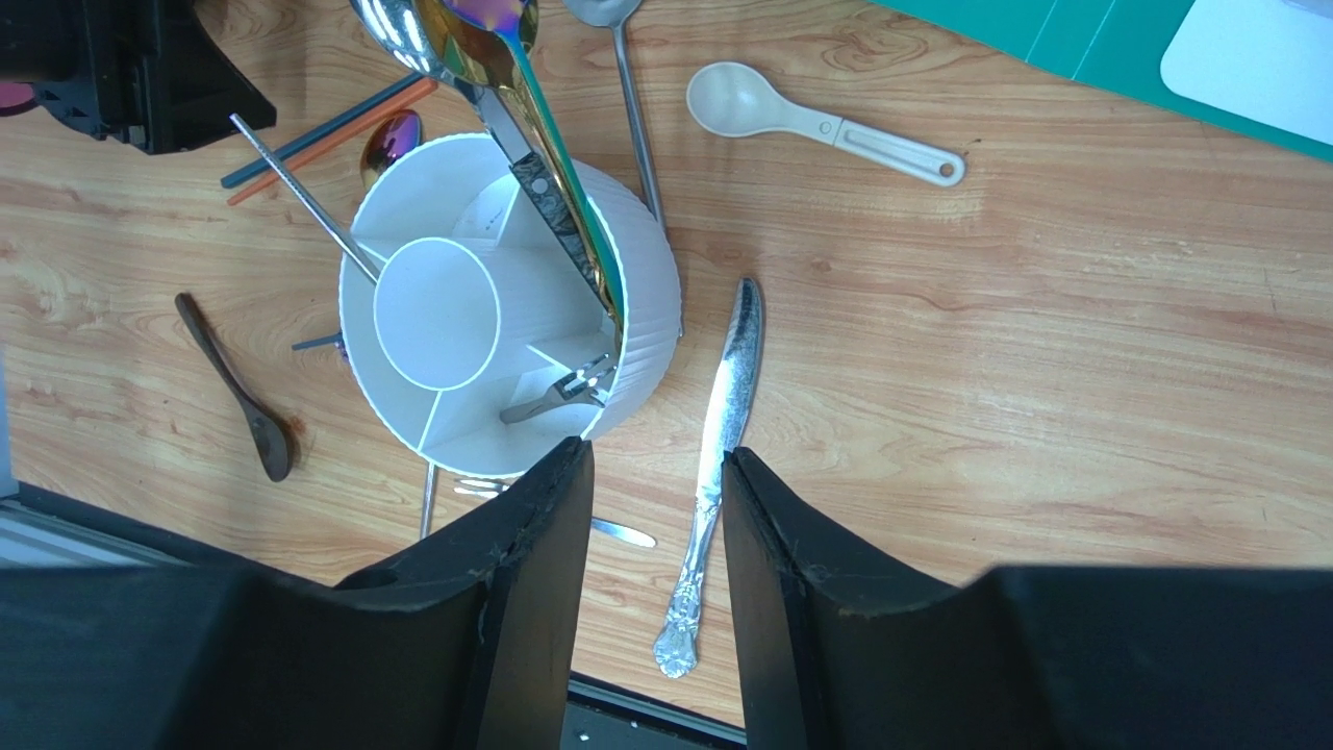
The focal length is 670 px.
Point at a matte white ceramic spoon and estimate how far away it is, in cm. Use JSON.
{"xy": [737, 105], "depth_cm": 32.2}
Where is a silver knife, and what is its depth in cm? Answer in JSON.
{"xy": [737, 371], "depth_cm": 34.9}
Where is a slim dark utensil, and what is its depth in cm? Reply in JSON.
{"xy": [271, 435], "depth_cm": 46.6}
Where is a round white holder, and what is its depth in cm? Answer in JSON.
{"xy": [446, 196], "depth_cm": 34.1}
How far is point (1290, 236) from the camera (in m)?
0.26
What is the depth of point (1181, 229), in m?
0.28
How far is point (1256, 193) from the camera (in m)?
0.27
